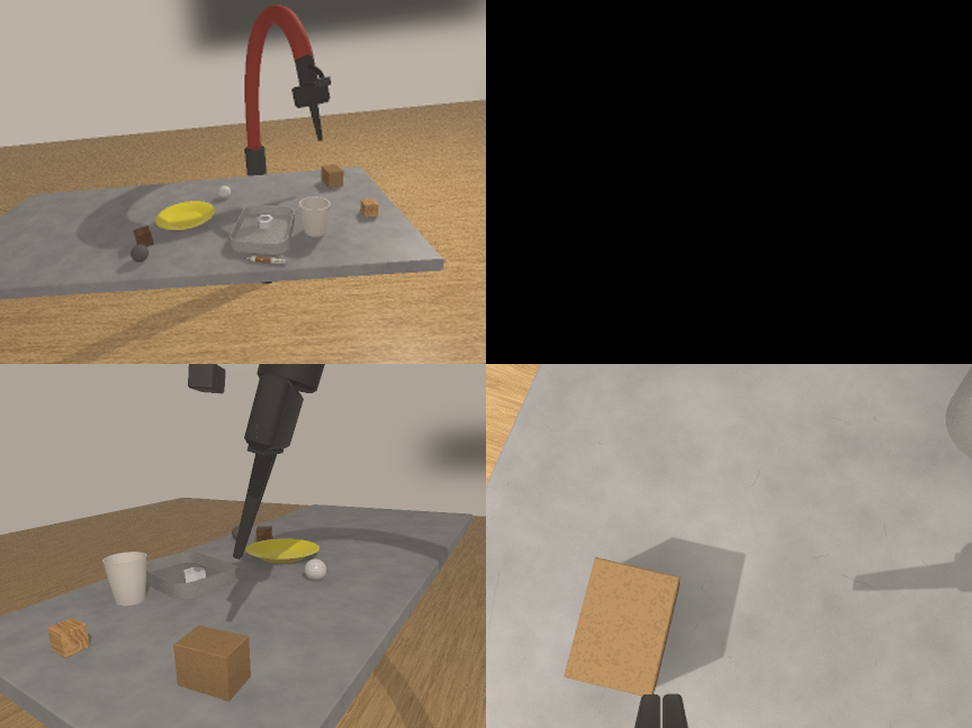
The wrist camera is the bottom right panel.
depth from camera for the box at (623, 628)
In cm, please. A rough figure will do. approx. 24 cm
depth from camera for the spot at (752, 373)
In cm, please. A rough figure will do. approx. 33 cm
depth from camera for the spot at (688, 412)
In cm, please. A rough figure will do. approx. 32 cm
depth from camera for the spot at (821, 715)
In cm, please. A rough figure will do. approx. 30 cm
